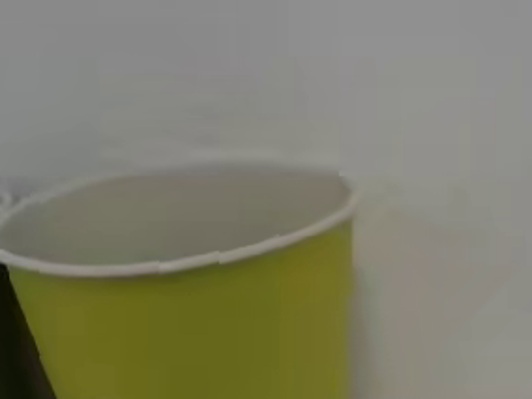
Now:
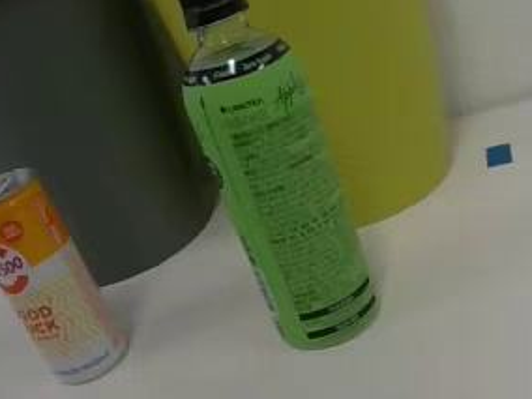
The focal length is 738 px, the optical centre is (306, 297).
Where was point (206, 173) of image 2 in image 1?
out of view
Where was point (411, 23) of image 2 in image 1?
[329, 392]
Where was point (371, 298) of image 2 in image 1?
out of view
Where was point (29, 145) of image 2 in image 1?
out of view
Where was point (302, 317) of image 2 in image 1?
out of view
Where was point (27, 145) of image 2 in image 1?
out of view
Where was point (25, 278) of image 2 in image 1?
out of view
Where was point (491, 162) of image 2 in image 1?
out of view
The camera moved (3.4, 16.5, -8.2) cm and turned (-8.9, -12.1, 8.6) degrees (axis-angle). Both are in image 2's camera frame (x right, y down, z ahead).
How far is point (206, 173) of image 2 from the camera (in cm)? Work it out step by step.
In image 1: out of view, so can't triangulate
Depth ≈ 66.8 cm
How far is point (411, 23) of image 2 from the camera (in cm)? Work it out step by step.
In image 1: (329, 392)
Lens distortion: small
Without the rotation = (329, 392) rotated by (8.9, 12.1, -8.6) degrees = (493, 261)
Shift in y = 261 − 23 = 238 px
Pixels from centre = 261 − 297 = -36 px
Depth = (focal length × move down − pixels from centre × move ahead) / shift = (738 × 16.5 − (-36) × (-8.2)) / 238 = (12177 − 295.2) / 238 = 11881.8 / 238 = 49.9 cm
